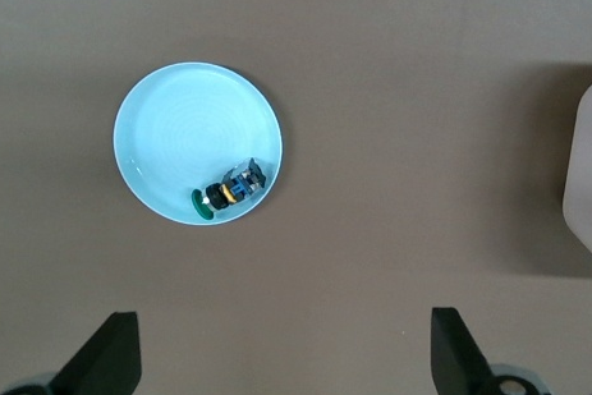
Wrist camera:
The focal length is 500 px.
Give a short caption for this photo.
A small toy sits on a light blue plate, with two black gripper fingers at the bottom edge.
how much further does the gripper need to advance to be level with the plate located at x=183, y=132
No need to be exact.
40cm.
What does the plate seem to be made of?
It seems to be made of plastic.
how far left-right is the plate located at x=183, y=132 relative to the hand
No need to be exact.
Just about 15cm to the left.
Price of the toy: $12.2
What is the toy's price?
$12.2
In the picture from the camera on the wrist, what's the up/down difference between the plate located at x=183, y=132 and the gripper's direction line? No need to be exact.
Move 3cm up.
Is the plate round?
Yes, it is.
